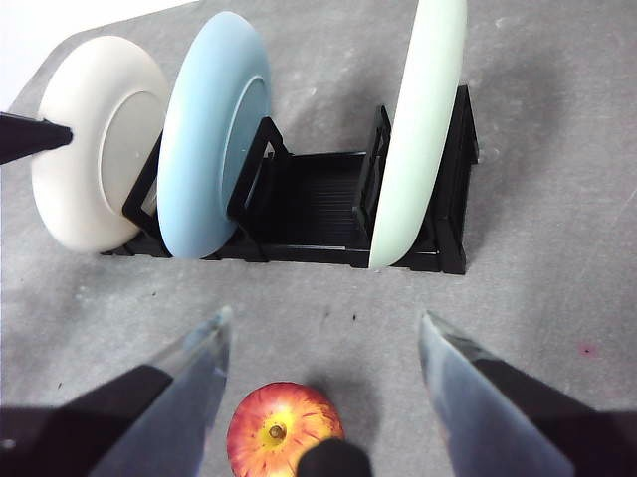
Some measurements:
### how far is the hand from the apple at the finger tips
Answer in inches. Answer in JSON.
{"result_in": 6.6}

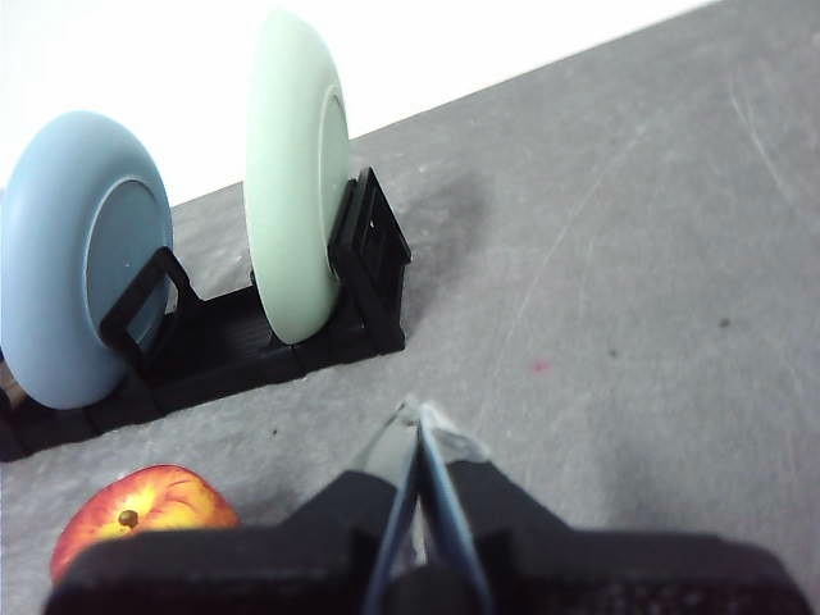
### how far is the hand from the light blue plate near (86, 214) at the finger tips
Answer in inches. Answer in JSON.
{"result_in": 11.6}

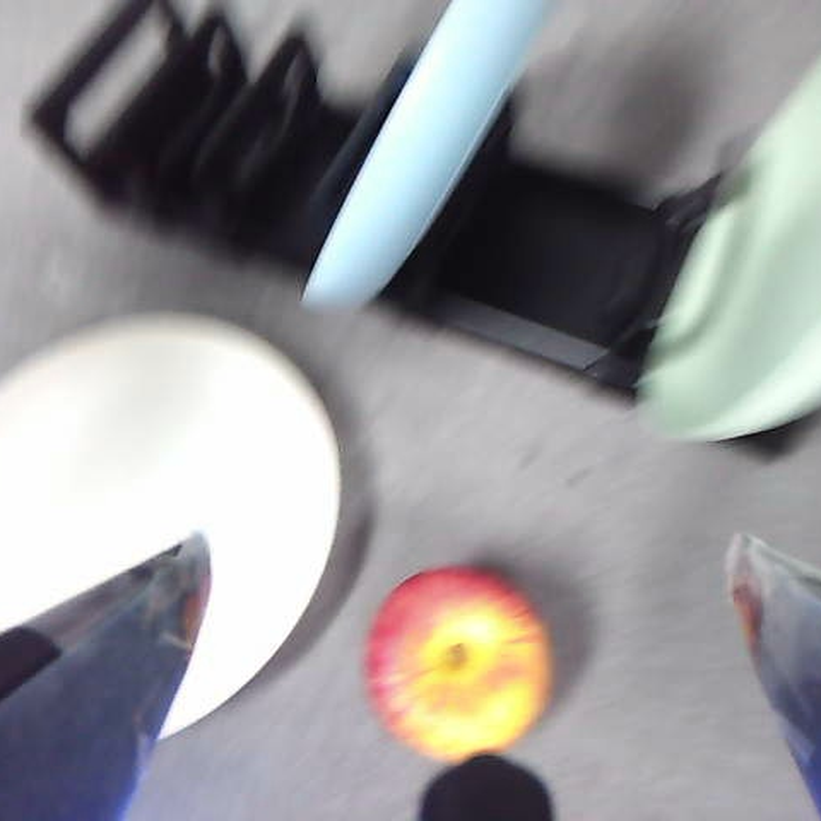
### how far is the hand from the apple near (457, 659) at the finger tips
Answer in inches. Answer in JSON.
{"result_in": 6.3}

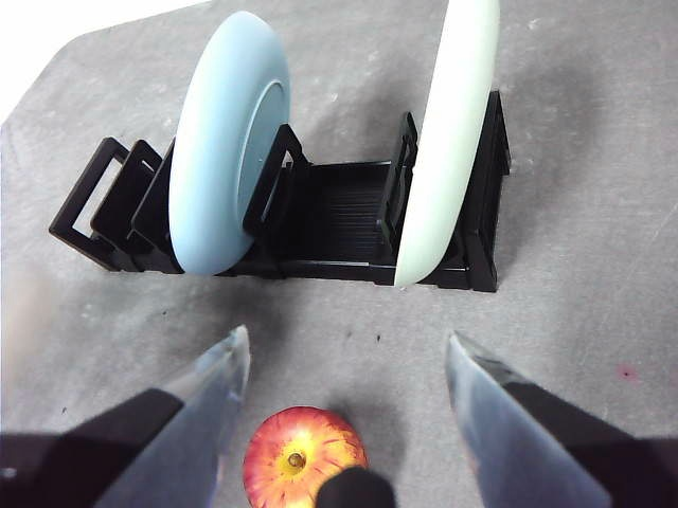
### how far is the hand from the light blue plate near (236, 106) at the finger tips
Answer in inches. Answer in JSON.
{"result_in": 8.2}

